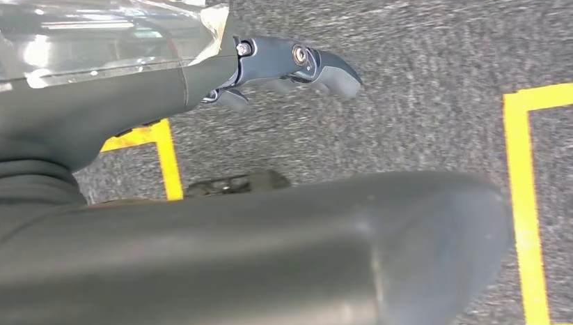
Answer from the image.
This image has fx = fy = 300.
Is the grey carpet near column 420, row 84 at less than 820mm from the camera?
Yep
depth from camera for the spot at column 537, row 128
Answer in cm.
33.7cm
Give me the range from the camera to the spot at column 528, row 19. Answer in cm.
33.3cm
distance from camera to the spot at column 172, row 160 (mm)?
370mm
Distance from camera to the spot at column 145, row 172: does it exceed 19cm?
Yep
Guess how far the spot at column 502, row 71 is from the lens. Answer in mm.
337mm
